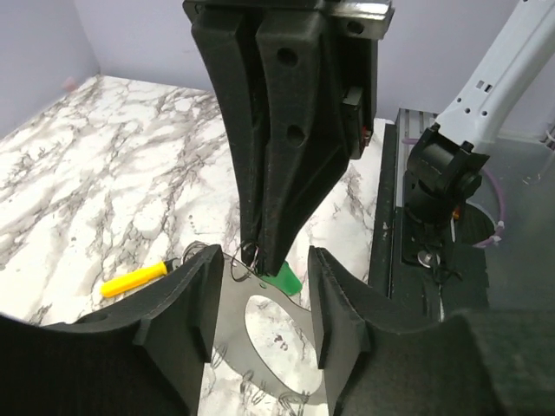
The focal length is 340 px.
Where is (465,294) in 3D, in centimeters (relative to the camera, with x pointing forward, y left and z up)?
(43.8, -24.0, -10.7)

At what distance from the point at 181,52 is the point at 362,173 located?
1.647 ft

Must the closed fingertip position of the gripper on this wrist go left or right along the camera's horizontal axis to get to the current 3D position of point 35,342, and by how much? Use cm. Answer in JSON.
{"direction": "left", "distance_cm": 2.4}

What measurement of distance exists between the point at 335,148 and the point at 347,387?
0.409ft

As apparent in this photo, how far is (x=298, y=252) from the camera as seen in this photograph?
481 mm

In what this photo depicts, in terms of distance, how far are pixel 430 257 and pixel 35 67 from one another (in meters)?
0.830

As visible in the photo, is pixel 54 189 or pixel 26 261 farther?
pixel 54 189

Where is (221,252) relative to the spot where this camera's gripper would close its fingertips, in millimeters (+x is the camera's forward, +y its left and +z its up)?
(2, 19, 1)

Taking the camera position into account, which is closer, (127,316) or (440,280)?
(127,316)

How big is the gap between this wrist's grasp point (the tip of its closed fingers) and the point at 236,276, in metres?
0.038

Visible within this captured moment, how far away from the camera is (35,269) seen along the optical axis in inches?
17.70

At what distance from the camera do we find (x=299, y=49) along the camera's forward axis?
114 mm

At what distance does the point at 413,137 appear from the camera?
0.675 m

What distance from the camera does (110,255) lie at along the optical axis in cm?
46.9

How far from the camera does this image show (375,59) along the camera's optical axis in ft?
0.480

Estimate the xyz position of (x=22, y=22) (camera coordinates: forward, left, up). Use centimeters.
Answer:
(65.1, 49.7, 36.7)

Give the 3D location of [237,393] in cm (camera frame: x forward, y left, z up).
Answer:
(35.5, 4.5, -19.0)

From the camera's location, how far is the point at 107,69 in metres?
0.853

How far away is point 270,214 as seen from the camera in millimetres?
166

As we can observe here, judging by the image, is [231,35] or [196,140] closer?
[231,35]

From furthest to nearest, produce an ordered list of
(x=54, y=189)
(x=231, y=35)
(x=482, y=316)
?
(x=54, y=189) → (x=231, y=35) → (x=482, y=316)

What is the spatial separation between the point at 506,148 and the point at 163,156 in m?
0.656

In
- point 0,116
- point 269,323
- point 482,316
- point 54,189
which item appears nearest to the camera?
point 482,316

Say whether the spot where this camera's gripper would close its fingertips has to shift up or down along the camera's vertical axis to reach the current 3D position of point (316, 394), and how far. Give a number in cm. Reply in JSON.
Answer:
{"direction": "down", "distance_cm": 17.3}

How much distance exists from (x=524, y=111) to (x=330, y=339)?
76.5cm

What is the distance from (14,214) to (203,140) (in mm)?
326

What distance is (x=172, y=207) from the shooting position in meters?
0.532
